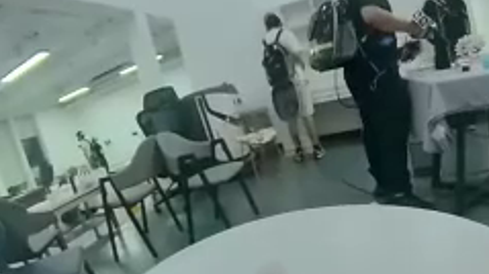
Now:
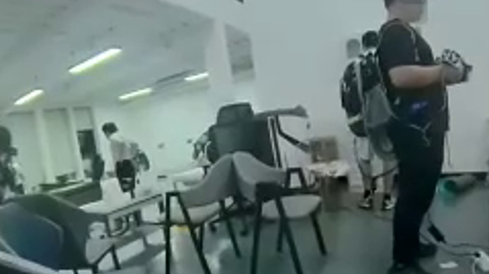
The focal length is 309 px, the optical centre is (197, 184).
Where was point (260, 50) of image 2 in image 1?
[183, 35]
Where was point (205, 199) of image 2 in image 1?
[135, 179]
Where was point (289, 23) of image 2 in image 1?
[209, 6]
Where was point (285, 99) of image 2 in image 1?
[212, 78]
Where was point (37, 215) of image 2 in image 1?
out of view
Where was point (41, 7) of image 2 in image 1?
out of view
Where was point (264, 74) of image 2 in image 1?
[191, 58]
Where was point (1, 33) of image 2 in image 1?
out of view
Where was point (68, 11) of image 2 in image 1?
out of view
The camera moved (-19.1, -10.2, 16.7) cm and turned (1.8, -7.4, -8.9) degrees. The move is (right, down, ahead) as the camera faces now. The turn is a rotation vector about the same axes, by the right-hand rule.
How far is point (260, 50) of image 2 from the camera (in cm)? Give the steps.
Match in image 1: (183, 35)
Lens distortion: too large to triangulate
Estimated depth ≈ 433.1 cm
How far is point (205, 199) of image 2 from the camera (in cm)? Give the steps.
Match in image 1: (135, 179)
Lens distortion: small
Without the rotation = (135, 179) rotated by (-1.8, 7.4, 8.9) degrees = (176, 182)
Shift in x = 176 − 205 = -29 px
Pixels from centre = 176 − 197 = -21 px
Depth = (focal length × move right − pixels from centre × move ahead) ÷ shift = (309 × (-19.1) − (-21) × 16.7) ÷ (-29) = (-5901.9 − (-350.7)) ÷ (-29) = -5551.2 ÷ (-29) = 191.4 cm
